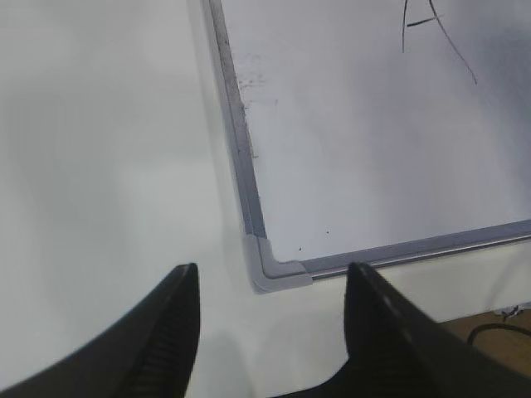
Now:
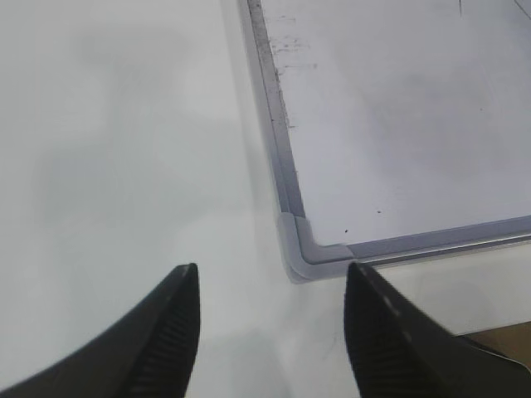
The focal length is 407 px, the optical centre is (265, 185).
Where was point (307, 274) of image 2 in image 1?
[267, 287]
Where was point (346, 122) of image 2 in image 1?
[303, 153]
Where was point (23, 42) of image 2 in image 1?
[7, 73]
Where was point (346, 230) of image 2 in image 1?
[300, 248]
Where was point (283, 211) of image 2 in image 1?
[247, 232]
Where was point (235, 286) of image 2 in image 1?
[206, 298]
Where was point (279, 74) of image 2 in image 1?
[245, 108]
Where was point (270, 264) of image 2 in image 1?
[237, 278]
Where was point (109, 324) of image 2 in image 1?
[97, 333]
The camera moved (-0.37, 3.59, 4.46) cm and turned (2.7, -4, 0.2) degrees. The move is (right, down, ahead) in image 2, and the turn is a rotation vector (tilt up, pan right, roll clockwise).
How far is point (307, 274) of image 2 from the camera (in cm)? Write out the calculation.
Match in image 1: (267, 287)
Lens distortion: small
With the camera's turn undone = (267, 287) rotated by (-2.7, 4, -0.2) degrees = (296, 308)
Disparity in y = 308 - 274 = 34 px
Pixels from centre = 308 - 185 = 123 px
Depth = (focal length * move down - pixels from centre * move ahead) / disparity = (407 * 3.59 - 123 * 4.46) / 34 = (1461.13 - 548.58) / 34 = 912.55 / 34 = 26.8 cm
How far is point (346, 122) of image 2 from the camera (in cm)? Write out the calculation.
Match in image 1: (303, 153)
Lens distortion: small
With the camera's turn undone = (303, 153) rotated by (-2.7, 4, -0.2) degrees = (332, 172)
Disparity in y = 172 - 122 = 50 px
Pixels from centre = 172 - 185 = -13 px
Depth = (focal length * move down - pixels from centre * move ahead) / disparity = (407 * 3.59 - (-13) * 4.46) / 50 = (1461.13 - (-57.98)) / 50 = 1519.11 / 50 = 30.4 cm
